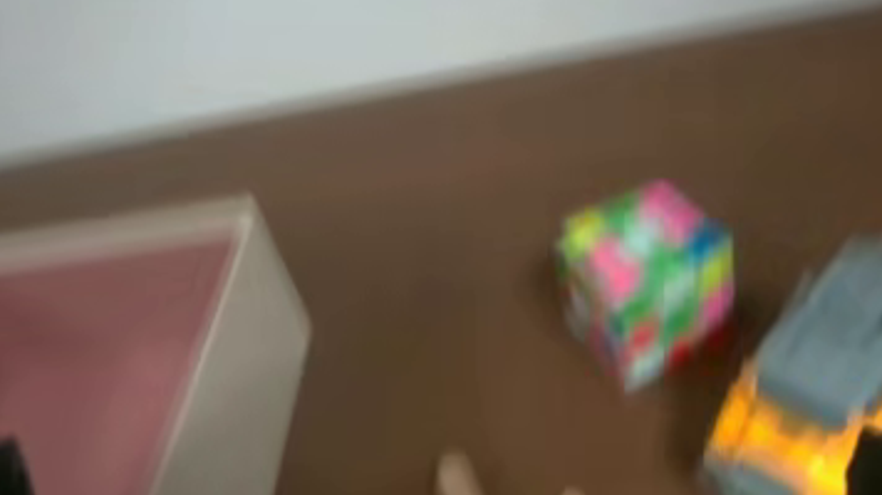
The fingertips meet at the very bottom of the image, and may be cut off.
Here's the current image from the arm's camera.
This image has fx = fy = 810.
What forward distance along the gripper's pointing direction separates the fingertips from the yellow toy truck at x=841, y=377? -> 0.148 metres.
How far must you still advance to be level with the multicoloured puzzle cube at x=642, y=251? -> 0.241 metres.
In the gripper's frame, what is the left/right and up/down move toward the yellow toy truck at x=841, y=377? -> Right by 0.142 metres; down by 0.101 metres.
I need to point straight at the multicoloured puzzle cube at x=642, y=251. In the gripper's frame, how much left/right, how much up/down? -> Right by 0.097 metres; down by 0.103 metres.
